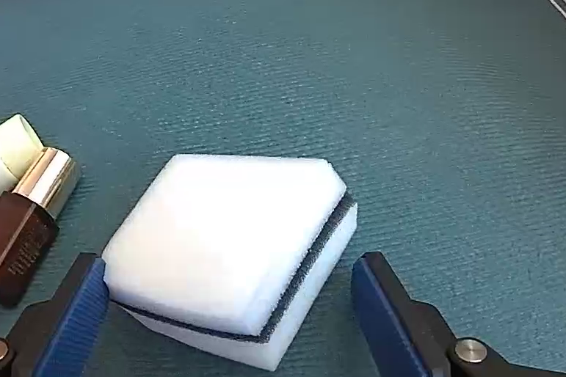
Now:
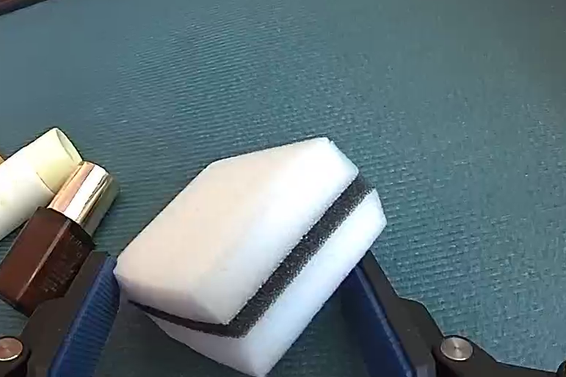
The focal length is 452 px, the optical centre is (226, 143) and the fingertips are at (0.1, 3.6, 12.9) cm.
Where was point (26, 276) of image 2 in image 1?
out of view
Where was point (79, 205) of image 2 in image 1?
[44, 189]
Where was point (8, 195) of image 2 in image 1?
out of view
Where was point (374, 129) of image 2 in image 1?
[326, 119]
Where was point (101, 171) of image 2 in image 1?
[65, 157]
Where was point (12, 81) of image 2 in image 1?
out of view
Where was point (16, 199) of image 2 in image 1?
out of view
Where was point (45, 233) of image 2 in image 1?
[11, 217]
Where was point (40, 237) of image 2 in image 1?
[6, 221]
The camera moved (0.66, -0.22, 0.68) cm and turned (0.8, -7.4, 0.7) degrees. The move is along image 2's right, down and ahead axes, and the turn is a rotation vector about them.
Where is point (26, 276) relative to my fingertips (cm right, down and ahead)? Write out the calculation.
In image 1: out of view, so can't triangulate
Depth by eye ≈ 13.1 cm
Right of the camera ≈ -6.5 cm
Down from the camera ≈ 4.3 cm
From the fingertips = (right, down, depth) − fingertips = (-6.5, 4.3, 13.1) − (0.1, 3.6, 12.9) = (-6.6, 0.7, 0.2) cm
Between the fingers? no
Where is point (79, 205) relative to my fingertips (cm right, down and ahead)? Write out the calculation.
In image 1: (44, 189)
Lens distortion: too large to triangulate
Depth by eye ≈ 15.0 cm
Right of the camera ≈ -5.1 cm
Down from the camera ≈ 2.2 cm
From the fingertips = (right, down, depth) − fingertips = (-5.1, 2.2, 15.0) − (0.1, 3.6, 12.9) = (-5.2, -1.4, 2.1) cm
Between the fingers? no
